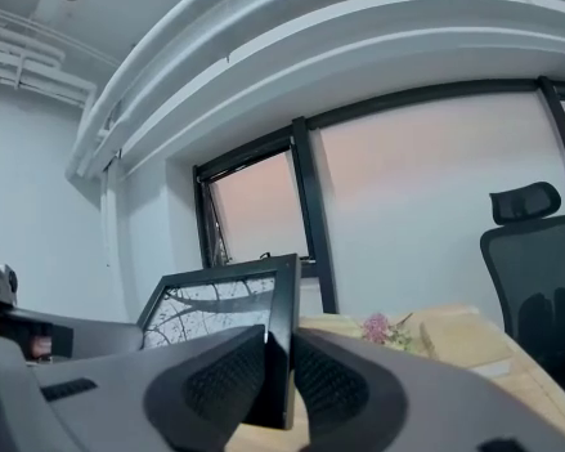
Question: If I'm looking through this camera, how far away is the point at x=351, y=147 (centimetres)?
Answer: around 105.4 centimetres

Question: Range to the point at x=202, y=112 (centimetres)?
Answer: around 111.0 centimetres

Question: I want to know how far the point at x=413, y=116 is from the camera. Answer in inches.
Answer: around 35.6 inches

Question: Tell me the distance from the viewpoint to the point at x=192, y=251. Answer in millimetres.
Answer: around 1340 millimetres

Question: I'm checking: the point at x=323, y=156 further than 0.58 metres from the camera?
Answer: yes

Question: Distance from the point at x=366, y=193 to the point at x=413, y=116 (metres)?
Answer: around 0.542 metres

